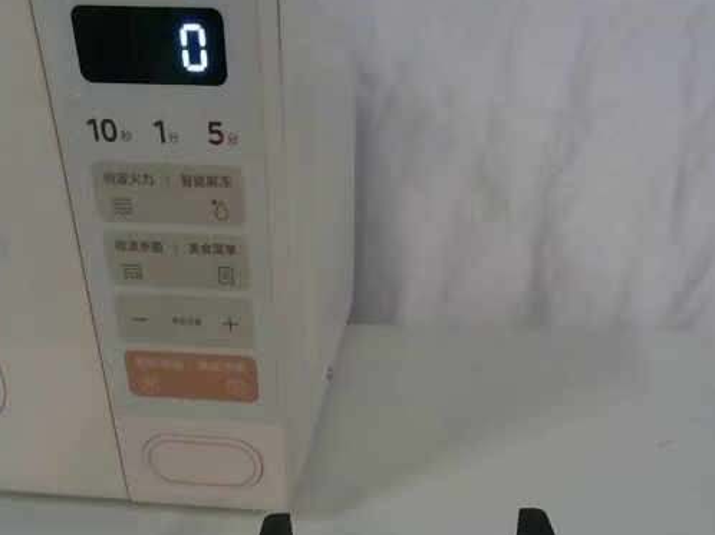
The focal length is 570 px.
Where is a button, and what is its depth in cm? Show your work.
Location: (203, 461)
Opposite edges: (145, 457), (262, 465)
Size in the image = sqrt((262 - 145)^2 + (465 - 457)^2) = 117 px
Physical size: about 5.7 cm
Depth = focal length * physical size / size in the image = 570 * 5.7 / 117 = 27.8 cm
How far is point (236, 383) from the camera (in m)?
0.249
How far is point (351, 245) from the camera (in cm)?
49.8
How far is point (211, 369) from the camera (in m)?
0.246
